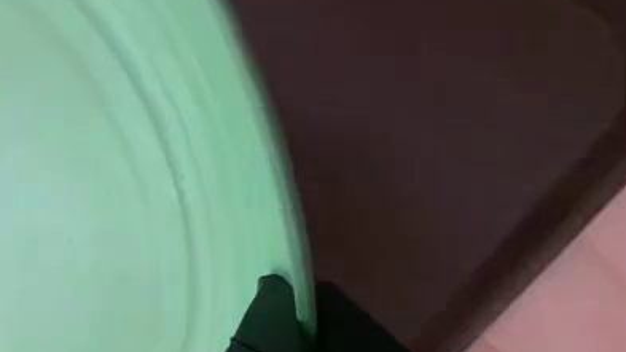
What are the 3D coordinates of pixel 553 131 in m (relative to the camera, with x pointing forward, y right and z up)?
(0.287, 0.127, 0.023)

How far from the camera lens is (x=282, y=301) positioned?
0.300 ft

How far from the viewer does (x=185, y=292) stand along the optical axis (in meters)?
0.140

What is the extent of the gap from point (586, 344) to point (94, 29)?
277 millimetres

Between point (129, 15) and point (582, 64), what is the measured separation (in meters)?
0.251

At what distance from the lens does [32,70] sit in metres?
0.135

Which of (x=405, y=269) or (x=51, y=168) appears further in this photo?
(x=405, y=269)

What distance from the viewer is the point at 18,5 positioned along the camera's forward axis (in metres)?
0.131

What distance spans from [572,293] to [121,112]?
250 millimetres

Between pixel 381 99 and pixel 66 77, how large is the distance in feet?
0.640

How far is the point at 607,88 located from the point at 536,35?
0.150 feet

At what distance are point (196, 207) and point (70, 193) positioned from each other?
1.71 inches

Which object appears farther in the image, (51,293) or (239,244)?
(51,293)

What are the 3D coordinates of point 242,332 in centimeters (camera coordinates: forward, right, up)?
(7.8, -1.1, -2.4)

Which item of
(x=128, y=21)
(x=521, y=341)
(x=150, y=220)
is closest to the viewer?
(x=128, y=21)

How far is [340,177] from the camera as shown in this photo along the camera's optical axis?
0.296 m

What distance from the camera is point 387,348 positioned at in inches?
2.92

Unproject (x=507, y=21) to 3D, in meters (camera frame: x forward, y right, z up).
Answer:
(0.295, 0.104, 0.083)

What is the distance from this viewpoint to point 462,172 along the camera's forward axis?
0.290 meters

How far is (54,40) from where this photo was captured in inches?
5.15

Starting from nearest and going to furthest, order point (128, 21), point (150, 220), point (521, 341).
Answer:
point (128, 21) → point (150, 220) → point (521, 341)

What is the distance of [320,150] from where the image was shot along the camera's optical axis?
0.981ft
